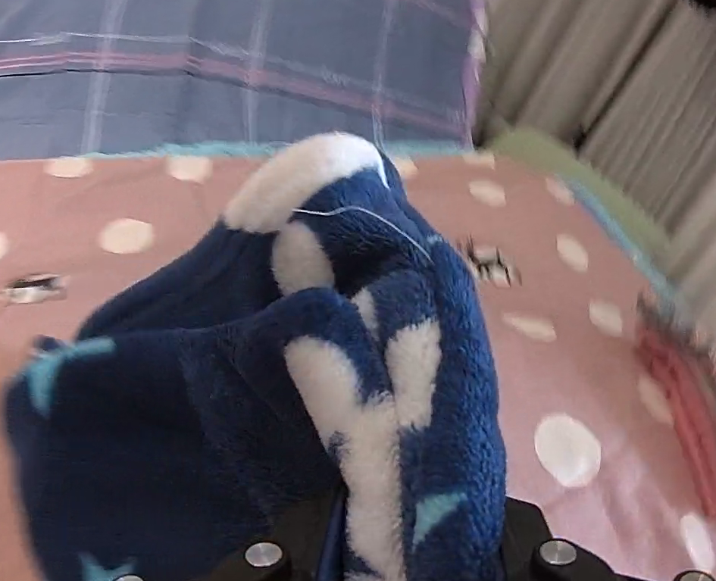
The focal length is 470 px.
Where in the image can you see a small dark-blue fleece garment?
[298,409]

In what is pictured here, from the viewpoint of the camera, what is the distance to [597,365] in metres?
0.488

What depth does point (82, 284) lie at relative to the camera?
0.372 metres

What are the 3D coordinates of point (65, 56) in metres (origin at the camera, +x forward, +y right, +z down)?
(0.633, -0.528, -0.429)

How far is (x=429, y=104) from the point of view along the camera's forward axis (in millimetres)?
1115

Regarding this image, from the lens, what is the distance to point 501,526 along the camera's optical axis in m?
0.075

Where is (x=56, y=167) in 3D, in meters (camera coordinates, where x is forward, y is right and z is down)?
(0.561, -0.442, -0.191)

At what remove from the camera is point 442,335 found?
9.4 cm

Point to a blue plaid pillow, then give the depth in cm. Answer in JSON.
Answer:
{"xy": [154, 30], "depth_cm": 71.6}

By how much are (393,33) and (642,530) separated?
3.629ft

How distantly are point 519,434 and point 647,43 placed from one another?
1243 mm

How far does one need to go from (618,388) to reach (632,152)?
90.2 centimetres

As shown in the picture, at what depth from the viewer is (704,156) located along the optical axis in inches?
36.08

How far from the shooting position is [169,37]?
73.4cm

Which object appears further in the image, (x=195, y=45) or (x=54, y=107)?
(x=195, y=45)

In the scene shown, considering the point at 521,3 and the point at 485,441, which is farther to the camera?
the point at 521,3

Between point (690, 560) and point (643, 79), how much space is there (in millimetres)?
1203

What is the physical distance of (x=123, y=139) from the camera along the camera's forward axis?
716 millimetres
